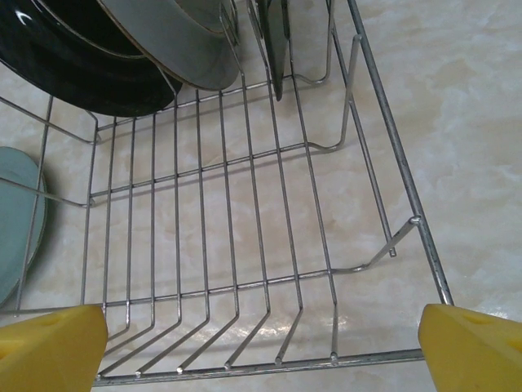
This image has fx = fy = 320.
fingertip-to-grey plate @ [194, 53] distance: 245 mm
